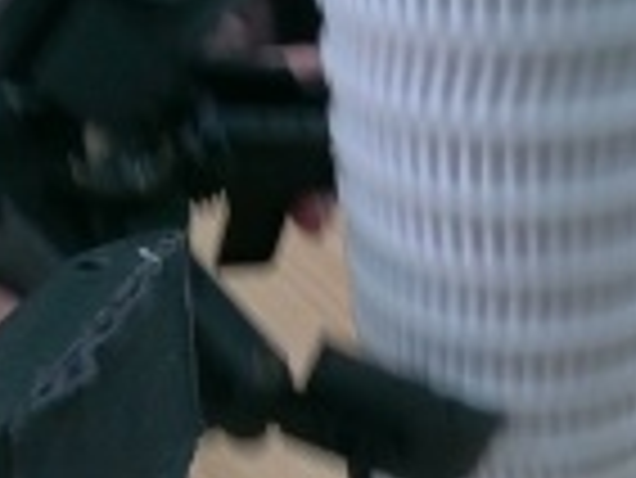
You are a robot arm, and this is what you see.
- the camera and pixel (584, 426) less than 40 cm apart?
- yes
- Kindly provide the distance between pixel (385, 426) and pixel (327, 209). Answer in centimetres. Reply in plain English.
- That's roughly 8.3 cm.
- How much distance separates the camera from pixel (566, 430) in centimetres? Reply in plain English.
- About 19.2 cm.
- Pixel (584, 426) is how far from pixel (566, 430) in centimetres? Reply in plain English.
- I'd say 0.4 cm.
- Can you tell how far pixel (254, 290) is from the camera in centimetres? Reply in plain English.
- I'd say 52.5 cm.
- Pixel (354, 200) and pixel (385, 259): distance in centimetres? Reply in plain English.
- I get 1.3 cm.
